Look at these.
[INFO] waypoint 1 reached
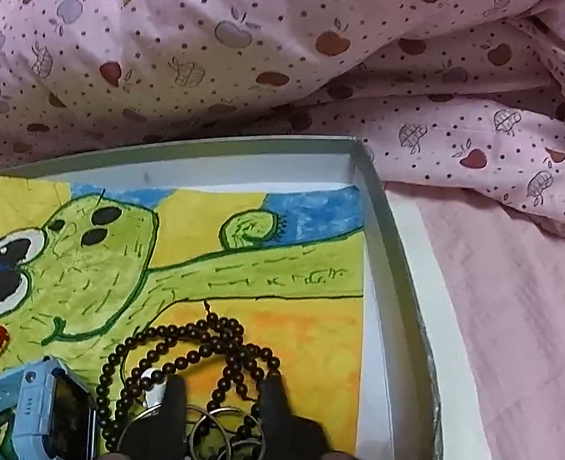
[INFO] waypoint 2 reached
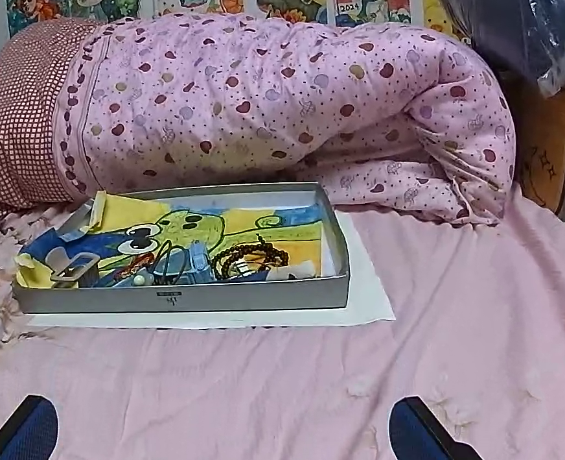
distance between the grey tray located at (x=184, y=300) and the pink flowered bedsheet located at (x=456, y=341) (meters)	0.241
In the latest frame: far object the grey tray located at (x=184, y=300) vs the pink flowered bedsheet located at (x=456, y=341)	grey tray
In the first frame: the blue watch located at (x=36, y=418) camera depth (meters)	0.109
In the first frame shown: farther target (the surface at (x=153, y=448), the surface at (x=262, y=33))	surface at (x=262, y=33)
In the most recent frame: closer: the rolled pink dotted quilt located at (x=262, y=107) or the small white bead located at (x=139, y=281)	small white bead
